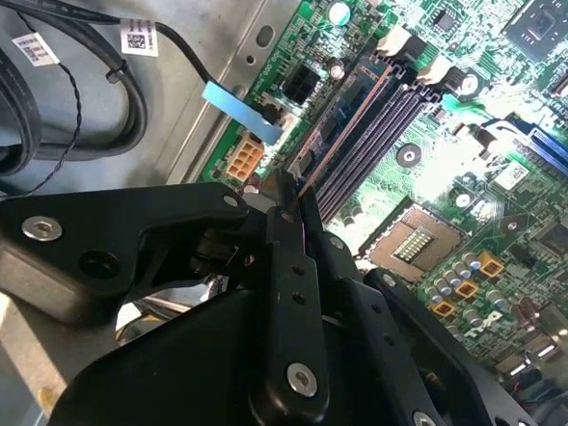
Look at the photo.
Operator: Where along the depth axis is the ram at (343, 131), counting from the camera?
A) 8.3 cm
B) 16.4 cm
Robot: B
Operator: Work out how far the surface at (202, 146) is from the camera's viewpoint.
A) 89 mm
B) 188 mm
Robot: B
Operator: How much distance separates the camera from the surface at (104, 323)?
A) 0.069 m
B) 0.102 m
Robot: A
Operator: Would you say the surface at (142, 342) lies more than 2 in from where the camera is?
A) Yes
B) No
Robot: A
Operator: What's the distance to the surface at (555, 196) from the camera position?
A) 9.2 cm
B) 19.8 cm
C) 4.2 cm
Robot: B
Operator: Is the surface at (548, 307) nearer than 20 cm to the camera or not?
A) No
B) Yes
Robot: A
